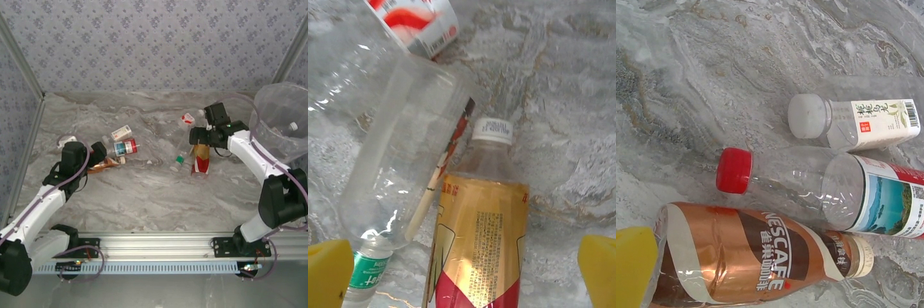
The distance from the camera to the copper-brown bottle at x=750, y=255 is 15.6 centimetres.
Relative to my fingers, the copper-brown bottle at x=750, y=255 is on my left.
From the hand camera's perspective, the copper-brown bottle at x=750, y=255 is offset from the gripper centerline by 5.5 centimetres down.
